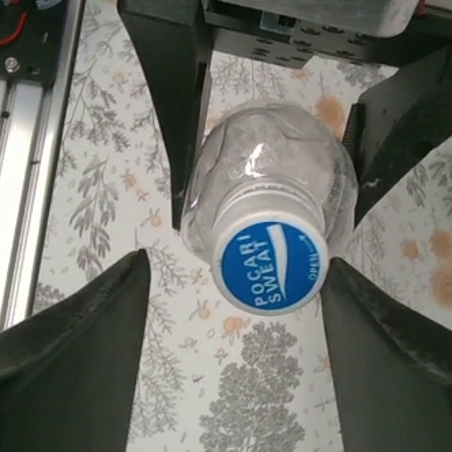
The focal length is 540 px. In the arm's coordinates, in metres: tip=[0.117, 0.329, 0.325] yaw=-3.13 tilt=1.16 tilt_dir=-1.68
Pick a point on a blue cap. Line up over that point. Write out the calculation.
Blue cap: pixel (271, 262)
Spot straight below the gripper: (233, 266)
Offset right in the picture ≈ 0.004 m
Offset up in the picture ≈ -0.002 m
Picture right, in the arm's axes = (cos(yaw), sin(yaw)) = (cos(-3.13), sin(-3.13)) = (-1.000, -0.012)
Picture up, in the arm's axes = (-sin(yaw), cos(yaw)) = (0.012, -1.000)
Move = offset right × picture right + offset up × picture up = 0.004 × (-1.000, -0.012) + (-0.002) × (0.012, -1.000) = (-0.004, 0.002) m
Goal = tip + move = (0.117, 0.329) + (-0.004, 0.002) = (0.113, 0.331) m
Length of the move = √((-0.004)² + 0.002²) = 0.004 m
Already lined up (within 0.02 m)? 0.004 < 0.02, so yes
